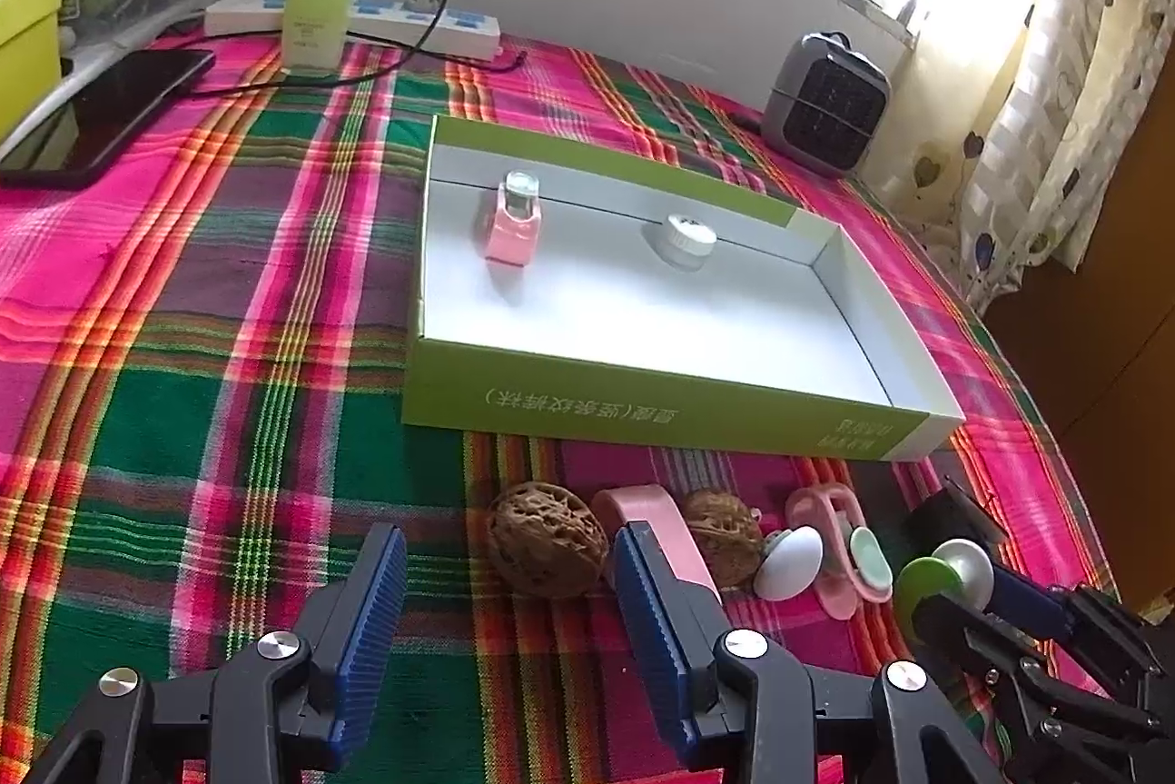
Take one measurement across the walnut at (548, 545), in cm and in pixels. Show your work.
Real size ≈ 2.8 cm
Opposite edges: (548, 483), (548, 597)
Apparent size = 597 - 483 = 114 px
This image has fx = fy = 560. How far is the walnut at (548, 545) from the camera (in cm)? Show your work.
Depth = focal length * real size / apparent size = 560 * 2.8 / 114 = 13.8 cm
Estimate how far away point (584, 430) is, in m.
0.169
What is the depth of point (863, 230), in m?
0.405
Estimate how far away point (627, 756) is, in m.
0.117
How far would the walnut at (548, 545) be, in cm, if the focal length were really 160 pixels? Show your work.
Depth = focal length * real size / apparent size = 160 * 2.8 / 114 = 3.9 cm
